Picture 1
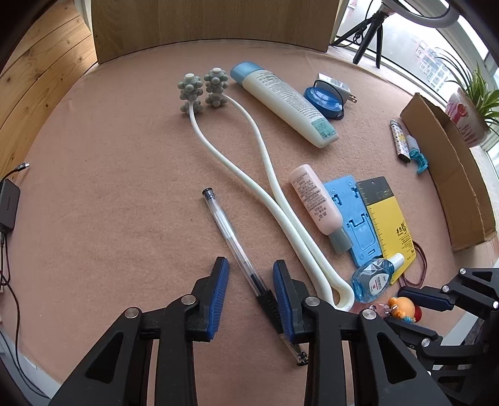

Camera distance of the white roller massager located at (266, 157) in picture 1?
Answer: 14.9 cm.
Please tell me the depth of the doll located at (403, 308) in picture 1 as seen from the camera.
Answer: 10.6 cm.
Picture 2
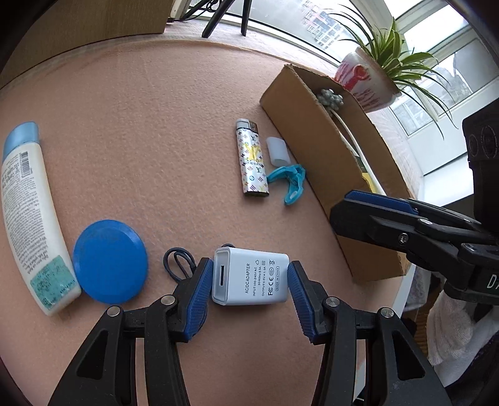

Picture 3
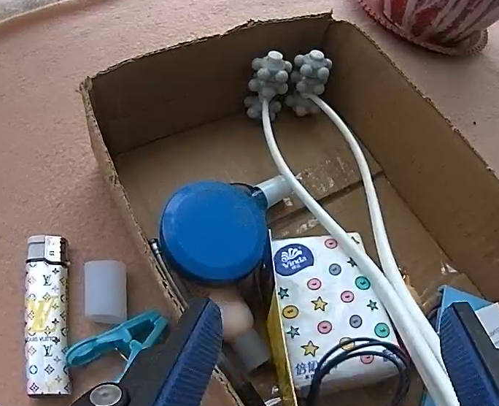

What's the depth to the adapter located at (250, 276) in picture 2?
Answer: 10.8 cm.
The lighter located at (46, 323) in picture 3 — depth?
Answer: 19.7 cm.
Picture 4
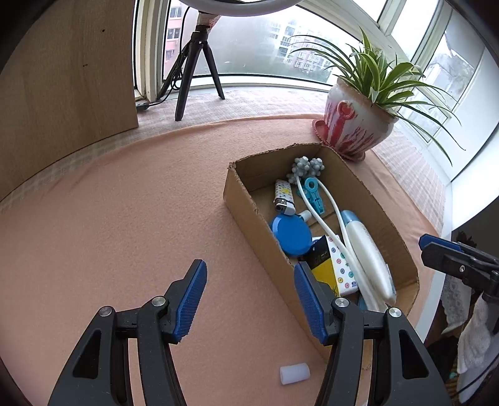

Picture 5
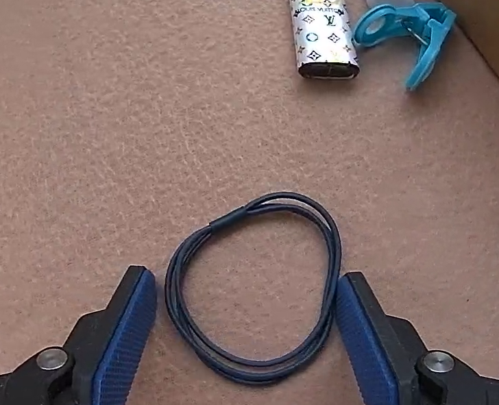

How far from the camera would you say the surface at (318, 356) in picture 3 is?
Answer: 18.2 cm.
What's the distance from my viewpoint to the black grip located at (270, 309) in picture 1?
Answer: 11.5 cm.
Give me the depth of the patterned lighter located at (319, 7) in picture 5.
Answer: 14.9 cm.
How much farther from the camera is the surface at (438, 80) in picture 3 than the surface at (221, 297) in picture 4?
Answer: 16.6 cm.
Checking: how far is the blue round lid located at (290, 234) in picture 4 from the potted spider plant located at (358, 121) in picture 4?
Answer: 26.5 cm.
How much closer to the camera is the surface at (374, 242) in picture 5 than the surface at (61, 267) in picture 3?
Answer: 8.1 cm.
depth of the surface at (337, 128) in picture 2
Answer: 14.9 cm.
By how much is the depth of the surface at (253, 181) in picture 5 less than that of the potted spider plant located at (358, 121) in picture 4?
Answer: 14.9 cm.
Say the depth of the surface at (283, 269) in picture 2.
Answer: 12.1 cm.
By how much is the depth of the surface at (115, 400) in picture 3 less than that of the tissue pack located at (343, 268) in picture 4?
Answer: 11.6 cm.
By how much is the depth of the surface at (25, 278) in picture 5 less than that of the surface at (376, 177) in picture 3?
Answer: 15.4 cm.
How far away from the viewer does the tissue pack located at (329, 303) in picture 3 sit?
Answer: 19.8 cm.
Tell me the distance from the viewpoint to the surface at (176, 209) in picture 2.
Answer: 12.7 cm.
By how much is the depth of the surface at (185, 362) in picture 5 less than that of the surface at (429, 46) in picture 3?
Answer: 23.7 cm.
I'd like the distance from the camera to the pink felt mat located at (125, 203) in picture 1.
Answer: 13.4 cm.
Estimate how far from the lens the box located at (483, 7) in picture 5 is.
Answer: 14.2 cm.
